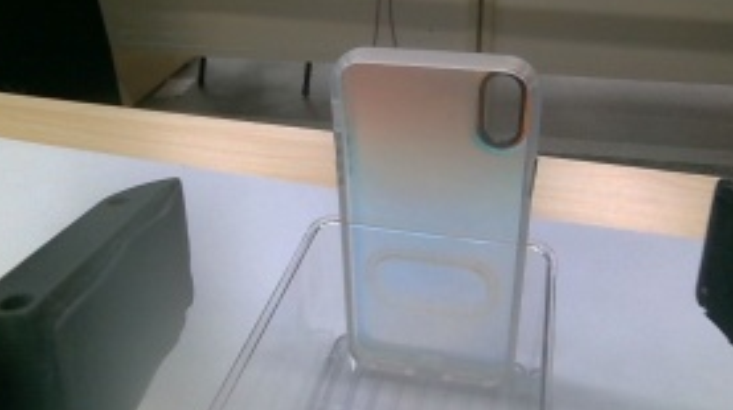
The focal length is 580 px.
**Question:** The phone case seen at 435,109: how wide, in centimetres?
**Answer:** about 7.4 centimetres

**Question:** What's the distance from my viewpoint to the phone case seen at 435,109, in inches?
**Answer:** about 8.1 inches

